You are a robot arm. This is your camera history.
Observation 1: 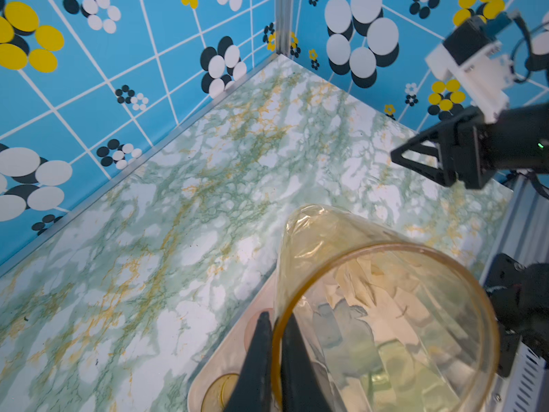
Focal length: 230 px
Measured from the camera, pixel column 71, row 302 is 43 cm away.
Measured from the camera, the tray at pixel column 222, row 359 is 40 cm away.
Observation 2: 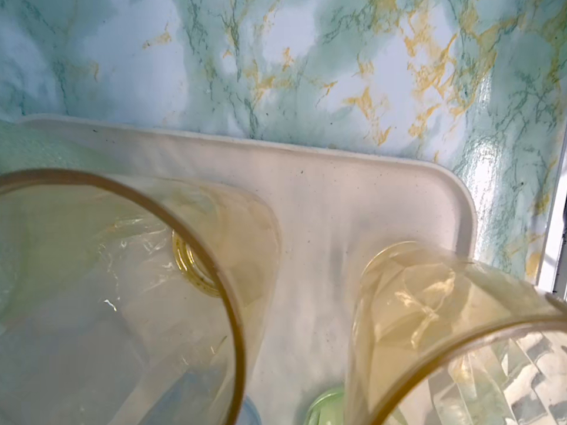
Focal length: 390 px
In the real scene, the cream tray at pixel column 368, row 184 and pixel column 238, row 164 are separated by 7 cm, point to point.
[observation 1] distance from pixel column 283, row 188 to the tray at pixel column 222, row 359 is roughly 32 cm
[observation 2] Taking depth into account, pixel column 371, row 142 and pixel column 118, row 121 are 14 cm apart.
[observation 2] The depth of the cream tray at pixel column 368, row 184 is 22 cm.
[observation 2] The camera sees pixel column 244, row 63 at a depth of 23 cm.
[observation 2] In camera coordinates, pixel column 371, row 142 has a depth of 22 cm.
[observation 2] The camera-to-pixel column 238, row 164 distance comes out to 23 cm.
